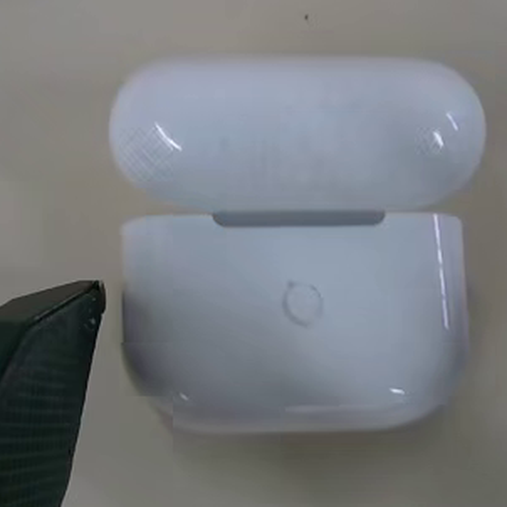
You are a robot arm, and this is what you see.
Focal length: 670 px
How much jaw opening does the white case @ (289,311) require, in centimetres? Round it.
About 5 cm
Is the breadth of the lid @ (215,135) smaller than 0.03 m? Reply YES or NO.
YES
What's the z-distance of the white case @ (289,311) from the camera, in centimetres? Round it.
About 9 cm
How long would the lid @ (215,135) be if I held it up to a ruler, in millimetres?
About 47 mm
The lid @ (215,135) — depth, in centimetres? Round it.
About 8 cm
